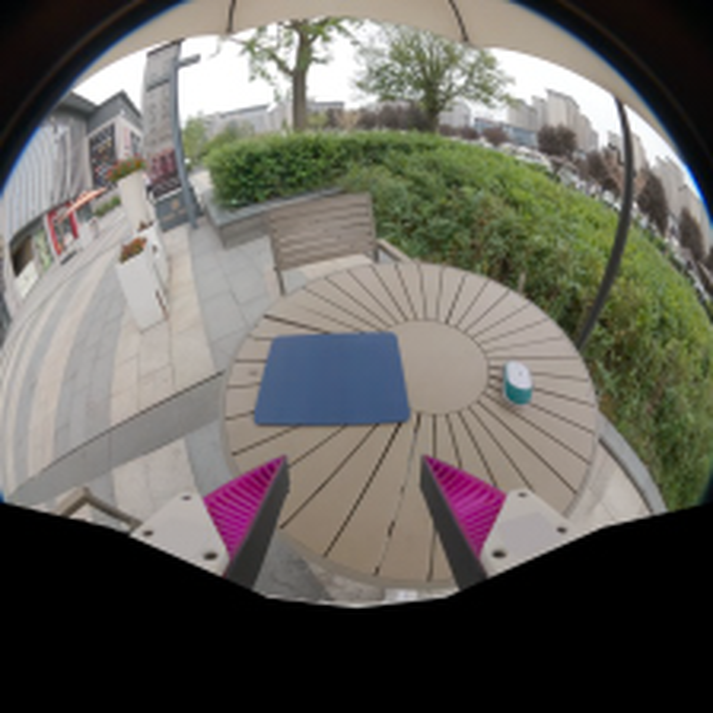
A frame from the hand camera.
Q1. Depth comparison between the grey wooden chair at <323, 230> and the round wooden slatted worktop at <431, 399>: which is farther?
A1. The grey wooden chair

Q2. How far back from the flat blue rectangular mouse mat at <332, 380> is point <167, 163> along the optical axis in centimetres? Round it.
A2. 238cm

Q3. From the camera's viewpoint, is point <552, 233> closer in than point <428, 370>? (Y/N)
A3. N

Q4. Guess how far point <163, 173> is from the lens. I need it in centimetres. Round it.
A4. 297cm

